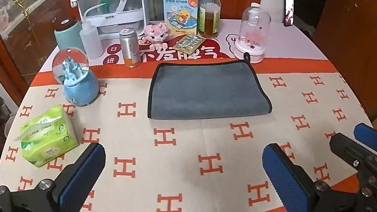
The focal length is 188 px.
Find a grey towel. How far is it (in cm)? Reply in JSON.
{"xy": [207, 90], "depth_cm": 47.5}
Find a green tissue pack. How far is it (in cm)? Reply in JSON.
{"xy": [48, 134], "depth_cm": 32.0}
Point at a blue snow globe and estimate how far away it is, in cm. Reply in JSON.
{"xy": [77, 80], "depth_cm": 41.1}
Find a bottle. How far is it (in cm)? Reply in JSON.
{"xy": [210, 12], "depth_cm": 59.3}
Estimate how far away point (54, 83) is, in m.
0.51
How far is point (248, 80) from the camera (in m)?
0.50
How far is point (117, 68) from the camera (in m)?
0.55
